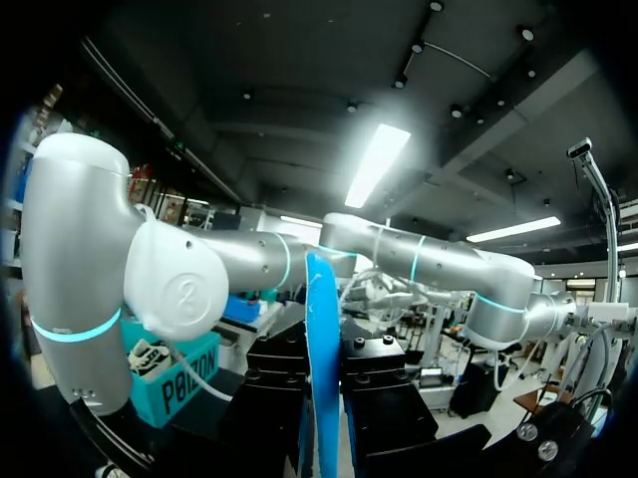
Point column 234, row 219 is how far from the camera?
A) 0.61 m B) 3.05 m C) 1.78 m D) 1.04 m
C

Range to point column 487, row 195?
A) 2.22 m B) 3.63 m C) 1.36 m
A

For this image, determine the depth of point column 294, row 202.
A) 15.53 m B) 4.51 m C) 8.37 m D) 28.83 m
B

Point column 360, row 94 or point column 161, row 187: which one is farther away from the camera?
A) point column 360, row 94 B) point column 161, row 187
B

